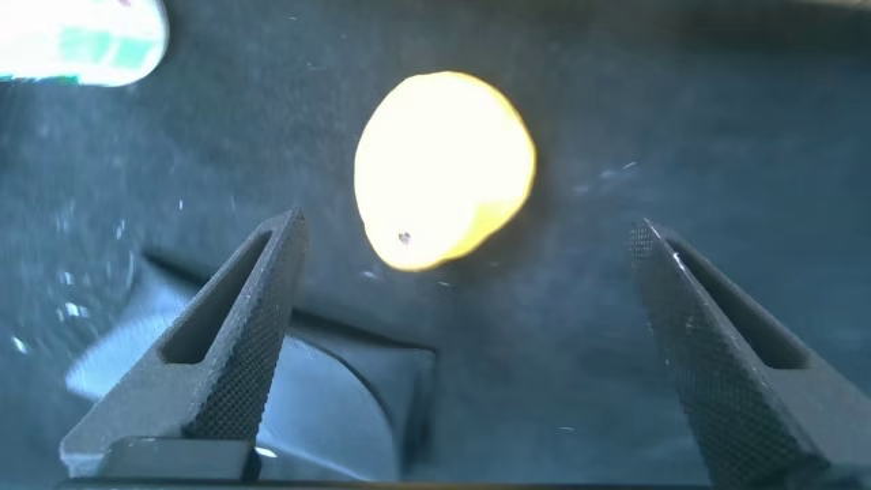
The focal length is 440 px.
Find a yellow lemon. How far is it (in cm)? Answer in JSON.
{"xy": [442, 164], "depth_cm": 13.6}
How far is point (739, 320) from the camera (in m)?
0.088
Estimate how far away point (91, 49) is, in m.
0.159
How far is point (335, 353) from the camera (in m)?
0.212
